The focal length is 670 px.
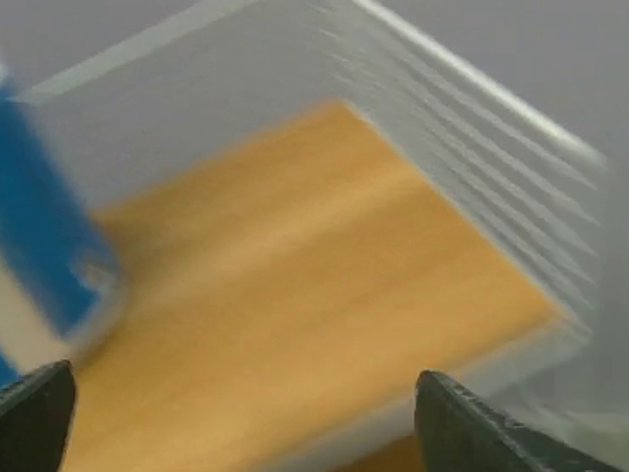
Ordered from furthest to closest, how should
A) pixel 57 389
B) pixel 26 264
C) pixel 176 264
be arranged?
pixel 176 264, pixel 26 264, pixel 57 389

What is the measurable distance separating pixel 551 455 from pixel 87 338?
0.193 m

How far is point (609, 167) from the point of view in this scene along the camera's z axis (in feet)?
1.445

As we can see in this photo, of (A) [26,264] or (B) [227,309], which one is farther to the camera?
(B) [227,309]

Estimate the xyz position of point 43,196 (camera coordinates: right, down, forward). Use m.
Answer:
(-0.091, -0.013, 0.221)

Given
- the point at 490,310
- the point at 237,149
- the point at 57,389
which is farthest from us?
the point at 237,149

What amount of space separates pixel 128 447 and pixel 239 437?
4.4cm

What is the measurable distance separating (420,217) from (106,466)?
0.163 m

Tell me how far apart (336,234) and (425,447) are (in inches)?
6.42

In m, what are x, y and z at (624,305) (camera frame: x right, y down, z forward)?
(0.233, 0.054, 0.515)

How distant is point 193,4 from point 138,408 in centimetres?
26.7

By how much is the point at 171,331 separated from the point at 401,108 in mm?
157

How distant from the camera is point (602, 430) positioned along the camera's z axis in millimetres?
624

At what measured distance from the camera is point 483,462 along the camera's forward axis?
10.5cm

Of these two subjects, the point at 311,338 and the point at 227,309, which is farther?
the point at 227,309

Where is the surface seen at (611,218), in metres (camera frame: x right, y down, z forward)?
(0.199, -0.010, 0.466)

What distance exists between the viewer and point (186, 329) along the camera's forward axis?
0.278m

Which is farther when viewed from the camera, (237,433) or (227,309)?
(227,309)

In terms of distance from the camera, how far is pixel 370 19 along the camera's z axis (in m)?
0.330

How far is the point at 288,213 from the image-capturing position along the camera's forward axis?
318mm

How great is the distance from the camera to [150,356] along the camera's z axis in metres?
0.270

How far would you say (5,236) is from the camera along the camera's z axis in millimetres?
212

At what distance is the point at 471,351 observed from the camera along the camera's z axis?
0.232m
